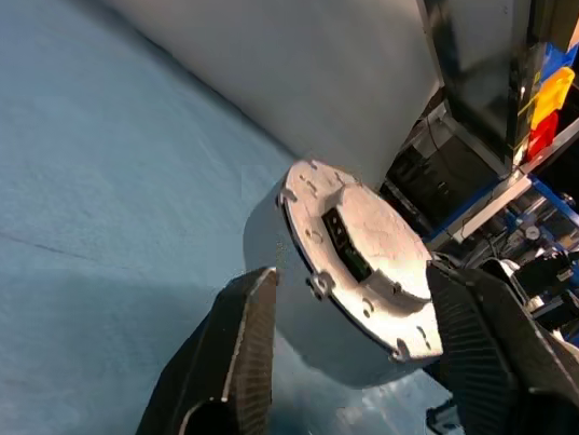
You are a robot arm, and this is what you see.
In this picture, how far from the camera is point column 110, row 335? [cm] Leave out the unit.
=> 15.6
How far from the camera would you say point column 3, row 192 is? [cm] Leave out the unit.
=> 16.6
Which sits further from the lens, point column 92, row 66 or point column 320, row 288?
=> point column 92, row 66
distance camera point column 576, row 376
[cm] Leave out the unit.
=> 6.2
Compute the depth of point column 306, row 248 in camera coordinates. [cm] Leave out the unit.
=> 14.6
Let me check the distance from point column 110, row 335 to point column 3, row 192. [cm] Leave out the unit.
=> 6.9
